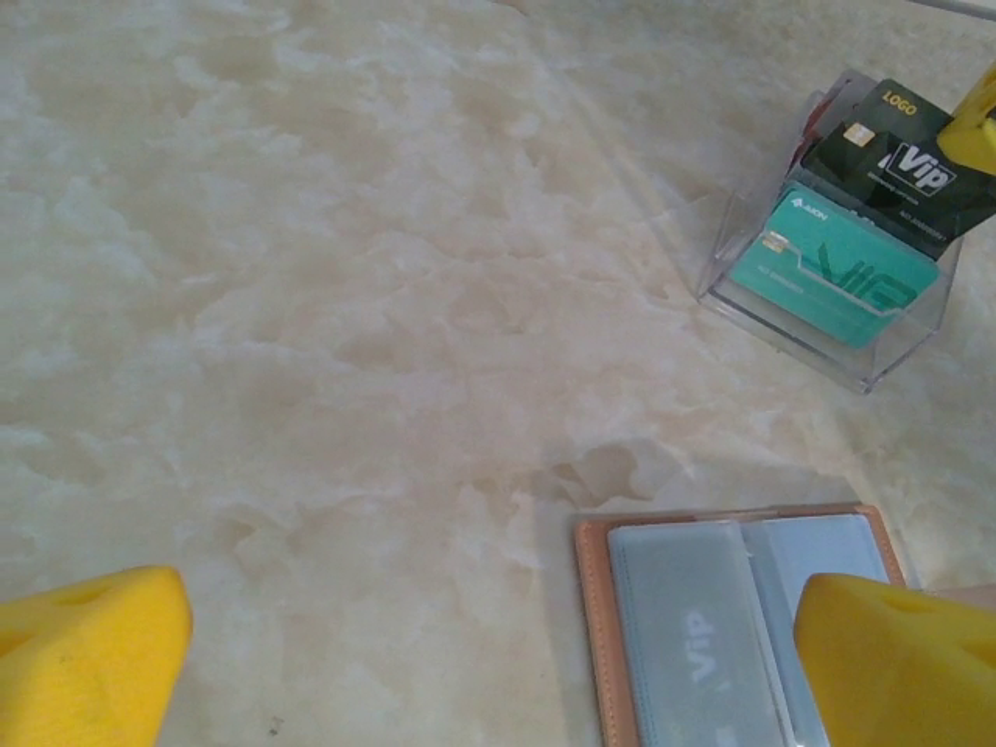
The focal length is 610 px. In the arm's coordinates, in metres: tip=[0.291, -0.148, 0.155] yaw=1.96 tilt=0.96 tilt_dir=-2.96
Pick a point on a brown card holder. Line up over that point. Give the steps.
Brown card holder: pixel (617, 711)
Spot straight below the gripper: (375, 652)
Error right in the image ≈ 0.090 m
Error up in the image ≈ -0.018 m
Image right, in the arm's axes = (cos(yaw), sin(yaw)) = (cos(1.96), sin(1.96)) = (-0.379, 0.925)
Image up, in the arm's axes = (-sin(yaw), cos(yaw)) = (-0.925, -0.379)
Move = error right · image right + error up · image up = 0.090 · (-0.379, 0.925) + (-0.018) · (-0.925, -0.379) = (-0.017, 0.090) m
Goal = tip + move = (0.291, -0.148) + (-0.017, 0.090) = (0.274, -0.058) m
Distance to move = √((-0.017)² + 0.090²) = 0.092 m
Lined up to begin with (within 0.02 m)? 0.092 ≥ 0.02, so no
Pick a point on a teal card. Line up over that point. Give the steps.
Teal card: pixel (820, 263)
Spot straight below the gripper: (375, 652)
Error right in the image ≈ 0.204 m
Error up in the image ≈ 0.183 m
Image right, in the arm's axes = (cos(yaw), sin(yaw)) = (cos(1.96), sin(1.96)) = (-0.379, 0.925)
Image up, in the arm's axes = (-sin(yaw), cos(yaw)) = (-0.925, -0.379)
Move = error right · image right + error up · image up = 0.204 · (-0.379, 0.925) + 0.183 · (-0.925, -0.379) = (-0.247, 0.119) m
Goal = tip + move = (0.291, -0.148) + (-0.247, 0.119) = (0.044, -0.029) m
Distance to move = √((-0.247)² + 0.119²) = 0.274 m
Lined up to begin with (within 0.02 m)? 0.274 ≥ 0.02, so no
